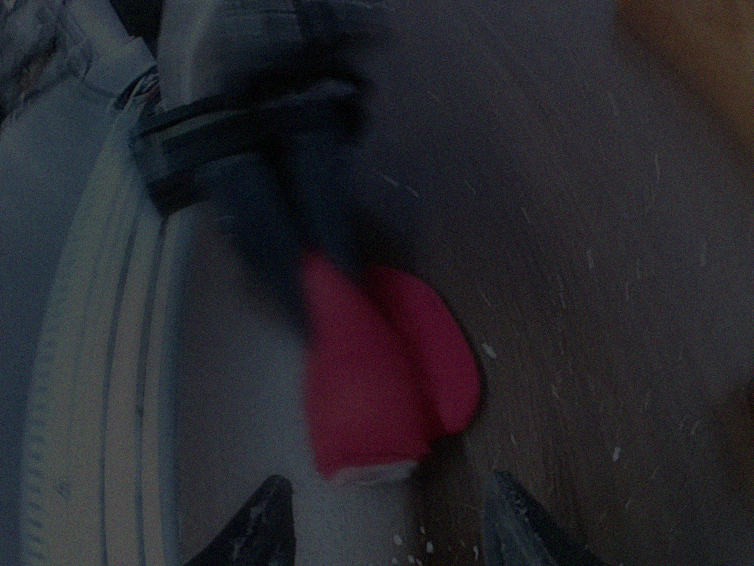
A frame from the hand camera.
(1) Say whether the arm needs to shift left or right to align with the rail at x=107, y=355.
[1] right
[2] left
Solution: 2
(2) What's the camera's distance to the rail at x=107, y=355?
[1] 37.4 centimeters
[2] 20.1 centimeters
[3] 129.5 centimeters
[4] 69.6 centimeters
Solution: 2
